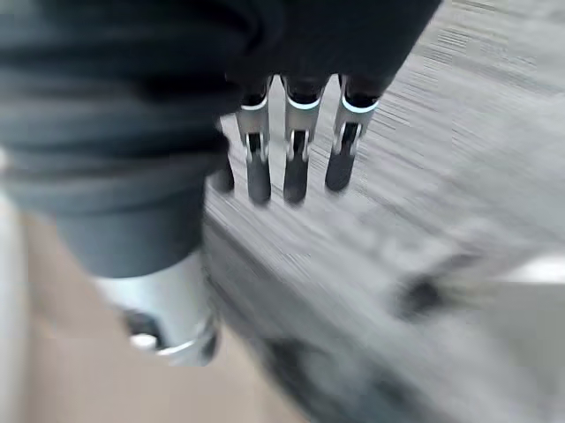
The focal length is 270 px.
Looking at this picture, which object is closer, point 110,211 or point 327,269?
point 110,211

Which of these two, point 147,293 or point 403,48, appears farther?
point 147,293

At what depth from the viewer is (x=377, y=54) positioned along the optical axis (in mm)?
72

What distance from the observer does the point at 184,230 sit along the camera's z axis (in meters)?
0.119

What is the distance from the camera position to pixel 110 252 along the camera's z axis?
11.3 cm

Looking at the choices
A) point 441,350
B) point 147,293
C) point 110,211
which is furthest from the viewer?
point 441,350

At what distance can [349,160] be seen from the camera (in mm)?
149

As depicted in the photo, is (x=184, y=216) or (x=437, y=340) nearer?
(x=184, y=216)

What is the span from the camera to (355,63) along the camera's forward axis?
7.3 cm

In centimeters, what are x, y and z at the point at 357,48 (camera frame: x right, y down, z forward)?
(2.1, -4.5, 6.9)

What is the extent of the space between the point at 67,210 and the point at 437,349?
28.95 inches

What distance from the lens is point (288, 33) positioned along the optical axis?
0.063 m

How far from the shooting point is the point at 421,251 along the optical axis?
67.8 cm

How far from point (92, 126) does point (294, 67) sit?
51mm

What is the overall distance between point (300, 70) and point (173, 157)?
4.9 centimetres

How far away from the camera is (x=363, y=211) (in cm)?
75.6

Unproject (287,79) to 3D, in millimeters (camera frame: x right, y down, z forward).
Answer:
(5, -58, 109)

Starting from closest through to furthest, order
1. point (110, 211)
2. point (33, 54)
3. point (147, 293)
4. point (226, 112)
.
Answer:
point (33, 54) < point (226, 112) < point (110, 211) < point (147, 293)

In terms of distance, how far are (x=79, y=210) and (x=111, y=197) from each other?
1.4 centimetres

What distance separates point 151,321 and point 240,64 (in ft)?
0.470

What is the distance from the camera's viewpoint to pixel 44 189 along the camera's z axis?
72 mm

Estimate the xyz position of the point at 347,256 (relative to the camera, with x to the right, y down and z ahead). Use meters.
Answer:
(0.204, 0.097, 0.754)

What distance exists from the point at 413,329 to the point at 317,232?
34.8 centimetres
